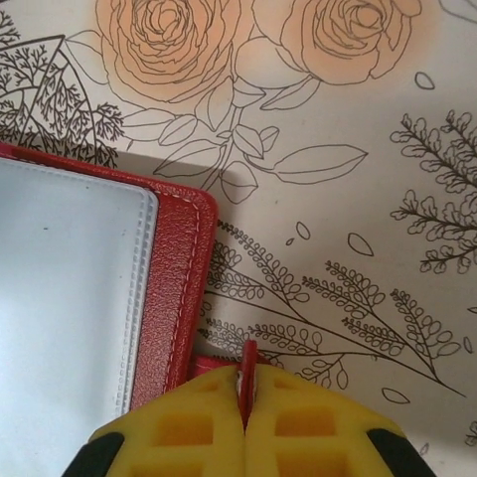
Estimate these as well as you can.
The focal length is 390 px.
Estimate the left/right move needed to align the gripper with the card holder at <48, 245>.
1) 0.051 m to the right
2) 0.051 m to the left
2

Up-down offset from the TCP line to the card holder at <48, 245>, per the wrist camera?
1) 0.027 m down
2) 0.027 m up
2

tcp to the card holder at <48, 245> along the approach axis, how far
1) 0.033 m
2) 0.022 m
2

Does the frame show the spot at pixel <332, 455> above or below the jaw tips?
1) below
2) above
1

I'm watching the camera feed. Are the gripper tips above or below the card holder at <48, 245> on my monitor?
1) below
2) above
1

